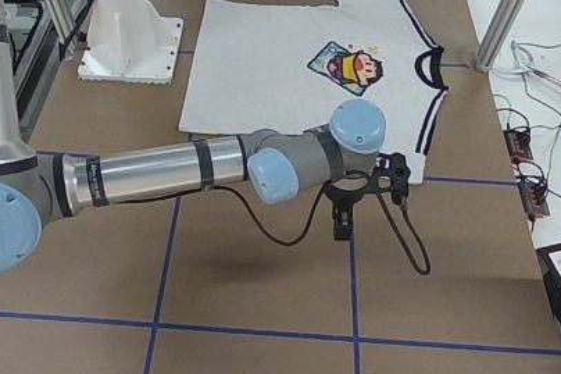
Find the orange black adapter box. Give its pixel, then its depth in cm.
(517, 141), 138.3 cm
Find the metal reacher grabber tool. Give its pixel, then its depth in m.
(522, 59), 1.620 m
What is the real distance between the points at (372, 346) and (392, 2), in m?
1.100
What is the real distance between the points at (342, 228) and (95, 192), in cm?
40.2
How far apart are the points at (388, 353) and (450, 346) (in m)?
0.126
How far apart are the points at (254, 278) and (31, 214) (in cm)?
58.1
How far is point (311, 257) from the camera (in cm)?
110.6
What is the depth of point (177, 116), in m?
1.341
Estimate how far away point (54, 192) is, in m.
0.729
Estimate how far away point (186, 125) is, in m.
1.308
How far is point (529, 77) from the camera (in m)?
1.574
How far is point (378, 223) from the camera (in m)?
1.160
